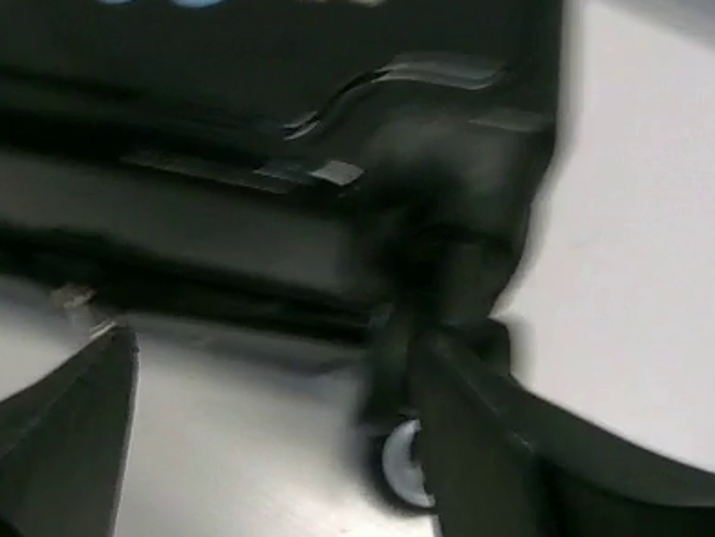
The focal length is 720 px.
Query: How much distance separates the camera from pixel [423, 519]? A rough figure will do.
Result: Approx. 42 centimeters
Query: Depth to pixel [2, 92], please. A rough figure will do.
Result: Approx. 25 centimeters
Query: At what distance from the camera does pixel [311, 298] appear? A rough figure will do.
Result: Approx. 31 centimeters
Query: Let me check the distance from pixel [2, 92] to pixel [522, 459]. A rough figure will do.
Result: Approx. 24 centimeters
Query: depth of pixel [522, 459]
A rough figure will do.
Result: Approx. 9 centimeters
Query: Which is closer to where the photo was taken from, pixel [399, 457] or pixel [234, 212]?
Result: Pixel [234, 212]
